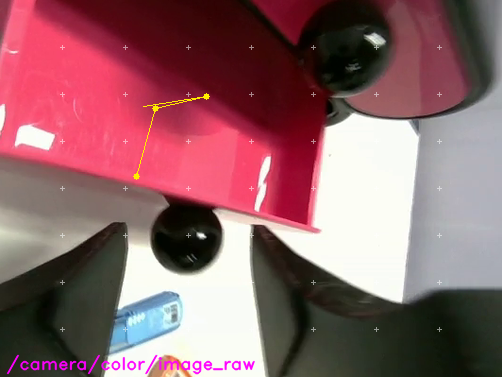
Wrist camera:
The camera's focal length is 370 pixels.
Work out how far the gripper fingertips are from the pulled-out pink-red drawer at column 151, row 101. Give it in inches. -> The separation between the fingertips and the pulled-out pink-red drawer at column 151, row 101 measures 2.6 in.
